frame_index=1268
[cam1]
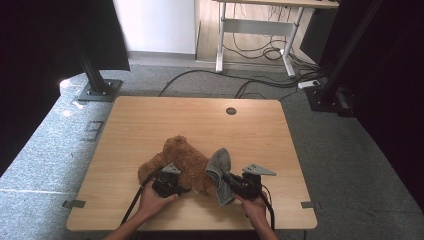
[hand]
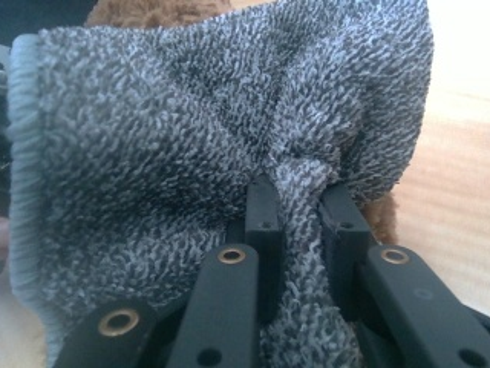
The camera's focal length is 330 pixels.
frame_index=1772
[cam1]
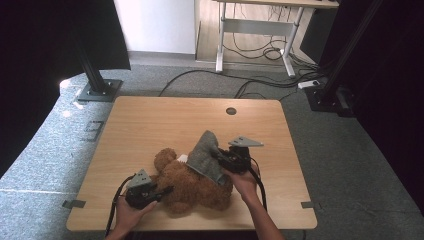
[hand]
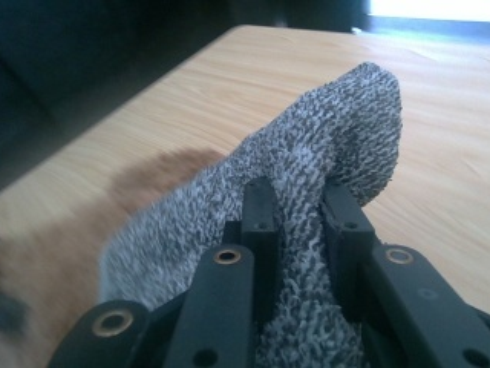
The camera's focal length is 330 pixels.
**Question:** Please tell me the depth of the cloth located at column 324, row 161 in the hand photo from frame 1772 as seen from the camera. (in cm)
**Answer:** 9.3

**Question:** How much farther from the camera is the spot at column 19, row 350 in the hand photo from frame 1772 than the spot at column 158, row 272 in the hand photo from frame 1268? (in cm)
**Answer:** 18.2

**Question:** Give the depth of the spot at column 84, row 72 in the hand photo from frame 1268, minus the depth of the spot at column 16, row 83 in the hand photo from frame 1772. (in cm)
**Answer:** -91.9

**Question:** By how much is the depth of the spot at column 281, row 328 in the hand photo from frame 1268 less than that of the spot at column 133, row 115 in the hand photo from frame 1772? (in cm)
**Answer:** 43.1

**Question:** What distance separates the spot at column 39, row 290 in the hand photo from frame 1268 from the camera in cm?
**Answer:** 8.7

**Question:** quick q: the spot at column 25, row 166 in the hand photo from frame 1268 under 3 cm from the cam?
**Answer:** no

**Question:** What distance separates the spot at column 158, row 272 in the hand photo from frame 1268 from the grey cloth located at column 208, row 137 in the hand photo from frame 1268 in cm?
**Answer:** 4.0

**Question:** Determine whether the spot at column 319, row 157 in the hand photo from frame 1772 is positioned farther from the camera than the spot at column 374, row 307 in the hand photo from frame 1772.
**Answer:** yes

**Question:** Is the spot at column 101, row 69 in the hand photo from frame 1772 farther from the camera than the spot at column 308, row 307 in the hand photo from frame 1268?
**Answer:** yes

